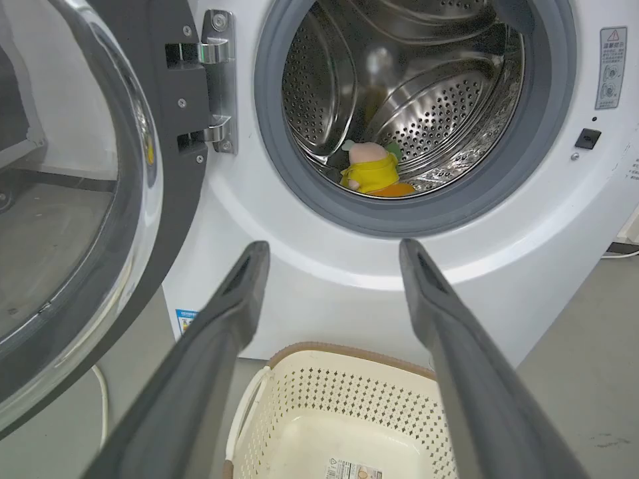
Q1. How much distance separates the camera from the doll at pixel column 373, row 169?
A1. 57.4 cm

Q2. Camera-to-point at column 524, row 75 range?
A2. 37.1 cm

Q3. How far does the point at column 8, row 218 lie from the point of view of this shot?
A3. 24.1 cm

